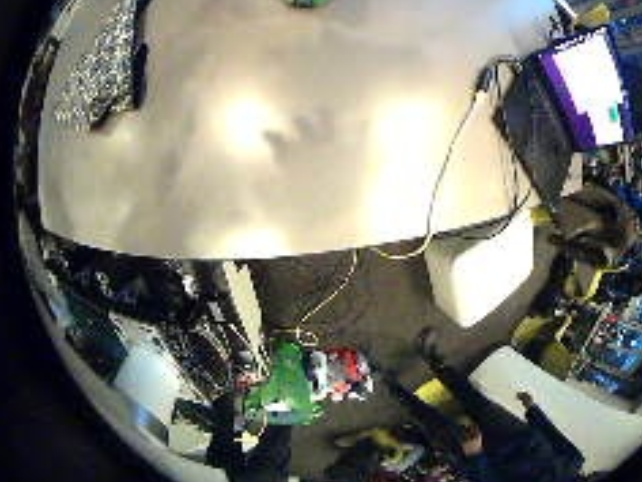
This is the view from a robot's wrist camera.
Given the white box at column 480, row 270 and the spot at pixel column 265, row 69, return the one closer to the camera. spot at pixel column 265, row 69
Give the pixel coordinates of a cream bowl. no cream bowl in this image
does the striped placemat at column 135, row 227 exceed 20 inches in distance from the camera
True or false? can't see any striped placemat
